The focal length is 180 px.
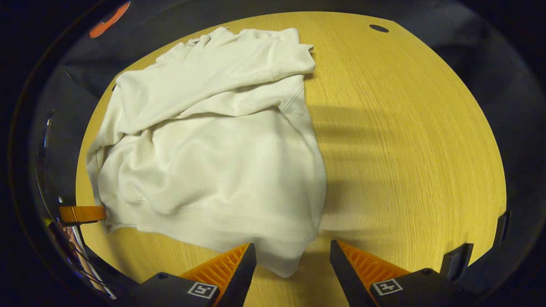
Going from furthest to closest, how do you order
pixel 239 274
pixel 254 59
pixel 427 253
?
pixel 254 59 → pixel 427 253 → pixel 239 274

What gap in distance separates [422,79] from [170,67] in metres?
0.519

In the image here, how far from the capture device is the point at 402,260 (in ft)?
0.396

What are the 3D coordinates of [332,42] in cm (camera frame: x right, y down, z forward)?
(10.5, -24.7, 26.1)

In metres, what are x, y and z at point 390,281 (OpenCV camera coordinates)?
(0.062, 0.078, 0.053)

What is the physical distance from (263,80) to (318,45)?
6.20 inches

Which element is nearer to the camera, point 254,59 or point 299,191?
point 299,191

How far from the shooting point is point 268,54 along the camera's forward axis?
0.244 metres

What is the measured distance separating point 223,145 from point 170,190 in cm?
8.6

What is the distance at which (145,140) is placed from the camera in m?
0.218

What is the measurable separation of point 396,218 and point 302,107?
18.0 cm

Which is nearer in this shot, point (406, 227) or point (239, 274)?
point (239, 274)

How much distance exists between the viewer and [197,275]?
0.261 ft

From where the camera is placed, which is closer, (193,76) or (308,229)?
(308,229)

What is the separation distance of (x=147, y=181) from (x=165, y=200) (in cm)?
4.3

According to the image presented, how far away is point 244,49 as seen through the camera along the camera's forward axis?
257mm

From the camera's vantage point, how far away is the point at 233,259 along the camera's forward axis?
112 millimetres

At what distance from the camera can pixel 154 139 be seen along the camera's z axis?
22.7 cm

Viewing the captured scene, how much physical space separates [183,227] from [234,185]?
88mm

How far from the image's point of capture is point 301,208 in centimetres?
16.1

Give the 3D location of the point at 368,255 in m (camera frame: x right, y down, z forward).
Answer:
(0.071, 0.087, 0.097)

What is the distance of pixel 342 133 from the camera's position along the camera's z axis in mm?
192

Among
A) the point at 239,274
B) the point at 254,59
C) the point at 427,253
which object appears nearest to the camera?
the point at 239,274
